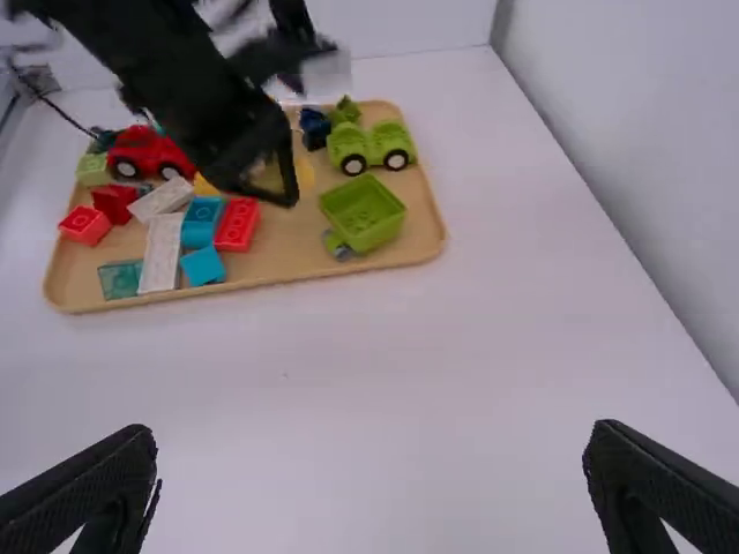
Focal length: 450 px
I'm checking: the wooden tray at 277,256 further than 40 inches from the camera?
nope

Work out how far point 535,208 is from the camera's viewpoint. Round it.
Depth: 48 centimetres.

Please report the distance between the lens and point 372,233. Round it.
Estimated at 40 centimetres.

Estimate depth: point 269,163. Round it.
I'd estimate 34 centimetres.

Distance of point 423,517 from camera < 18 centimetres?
nope

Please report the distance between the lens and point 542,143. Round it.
It's about 55 centimetres away.

